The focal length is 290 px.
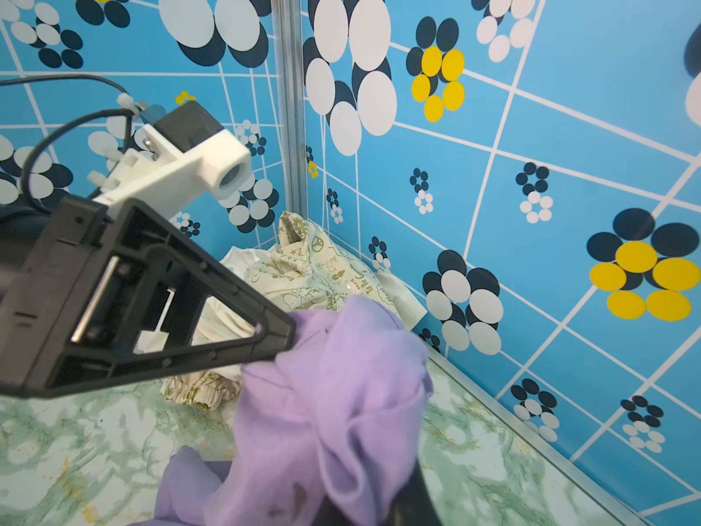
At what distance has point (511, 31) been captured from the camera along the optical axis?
0.309 metres

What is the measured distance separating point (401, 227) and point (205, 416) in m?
0.415

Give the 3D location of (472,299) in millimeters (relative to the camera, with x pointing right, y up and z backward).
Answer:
(201, -55, -470)

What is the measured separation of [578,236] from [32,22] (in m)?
0.706

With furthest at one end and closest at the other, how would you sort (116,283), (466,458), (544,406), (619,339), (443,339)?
(443,339) → (544,406) → (466,458) → (619,339) → (116,283)

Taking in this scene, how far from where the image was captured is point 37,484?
37.5 cm

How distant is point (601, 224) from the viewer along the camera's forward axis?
307 mm

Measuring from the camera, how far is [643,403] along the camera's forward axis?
0.333 meters

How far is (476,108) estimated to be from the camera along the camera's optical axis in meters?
0.365

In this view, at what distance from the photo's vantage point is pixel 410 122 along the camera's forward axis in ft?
1.456

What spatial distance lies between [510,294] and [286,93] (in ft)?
1.760

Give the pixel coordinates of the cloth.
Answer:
(335,387)

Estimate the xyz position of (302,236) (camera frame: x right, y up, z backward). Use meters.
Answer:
(-0.087, 0.047, -0.552)

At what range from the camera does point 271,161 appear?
657 mm

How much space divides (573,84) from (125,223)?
0.390 metres

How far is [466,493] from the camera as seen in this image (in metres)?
0.373

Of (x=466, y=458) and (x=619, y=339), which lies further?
(x=466, y=458)

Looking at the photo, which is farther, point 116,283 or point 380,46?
point 380,46
